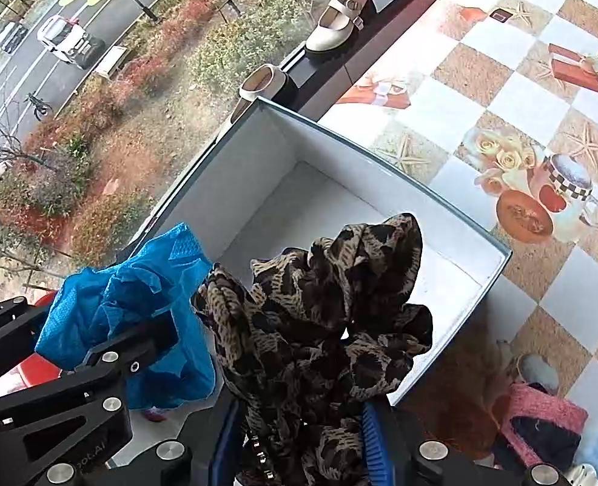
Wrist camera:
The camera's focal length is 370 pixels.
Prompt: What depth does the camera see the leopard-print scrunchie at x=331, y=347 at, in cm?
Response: 9.6

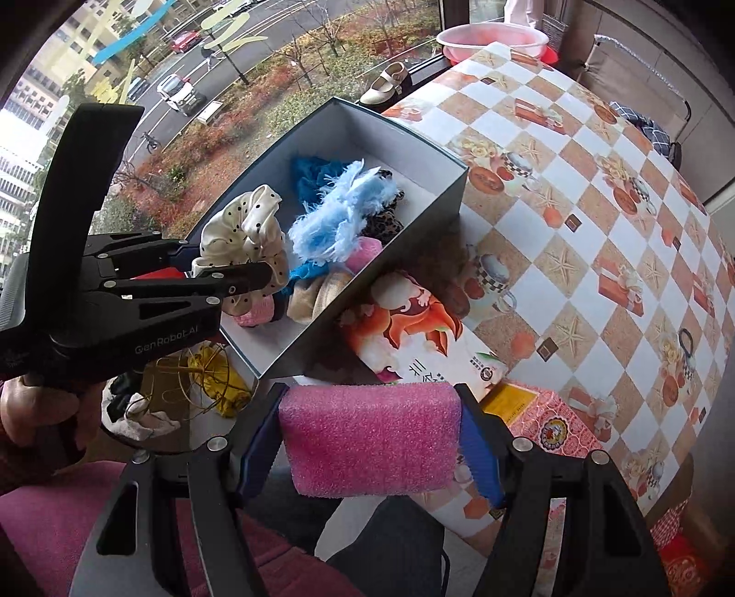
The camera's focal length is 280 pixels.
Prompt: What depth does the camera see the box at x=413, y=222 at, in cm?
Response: 23.7

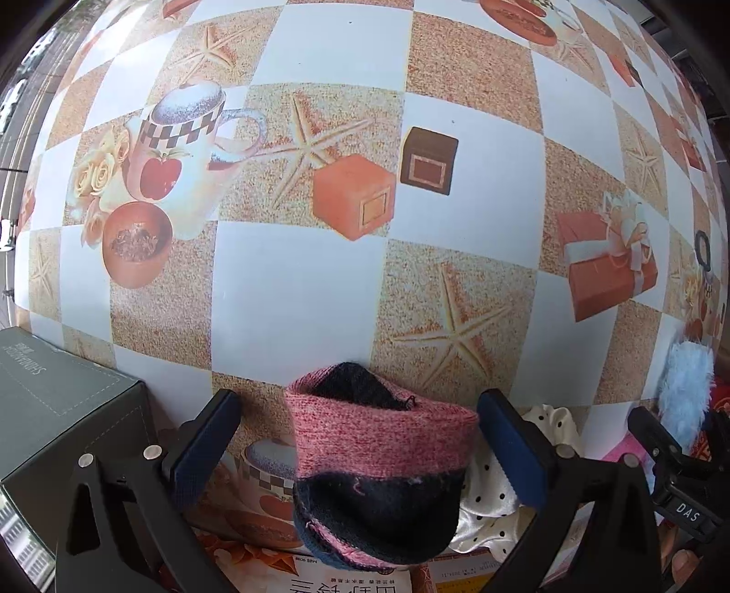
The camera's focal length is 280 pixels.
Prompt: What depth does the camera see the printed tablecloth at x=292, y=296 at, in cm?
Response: 10.0

